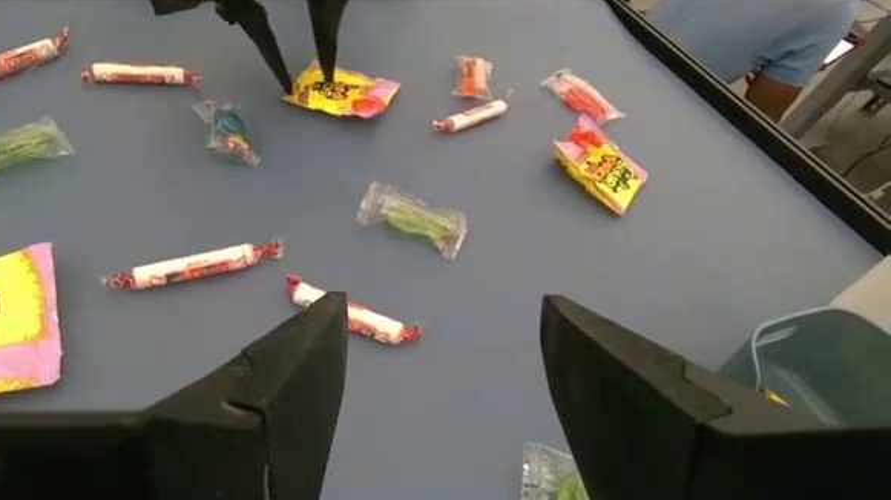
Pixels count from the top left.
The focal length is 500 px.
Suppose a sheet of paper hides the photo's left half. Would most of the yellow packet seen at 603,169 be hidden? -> No.
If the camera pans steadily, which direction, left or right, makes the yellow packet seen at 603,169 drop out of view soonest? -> Left.
